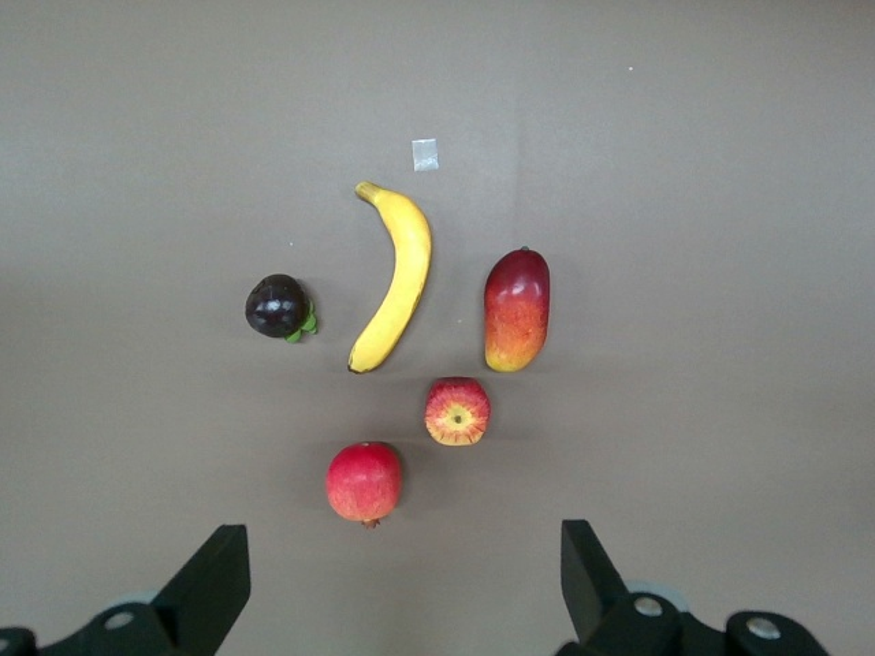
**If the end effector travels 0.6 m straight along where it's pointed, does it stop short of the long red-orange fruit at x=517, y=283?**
no

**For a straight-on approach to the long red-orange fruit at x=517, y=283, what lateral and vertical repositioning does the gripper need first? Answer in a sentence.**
To line the gripper up with the long red-orange fruit at x=517, y=283, it should move 0.079 m right and 0.080 m up.

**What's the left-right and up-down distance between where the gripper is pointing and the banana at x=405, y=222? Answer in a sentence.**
You point straight at the banana at x=405, y=222 after moving 0.025 m left and 0.139 m up.

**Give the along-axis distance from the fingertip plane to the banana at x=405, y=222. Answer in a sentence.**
The approach depth from the fingertips to the banana at x=405, y=222 is about 0.357 m.

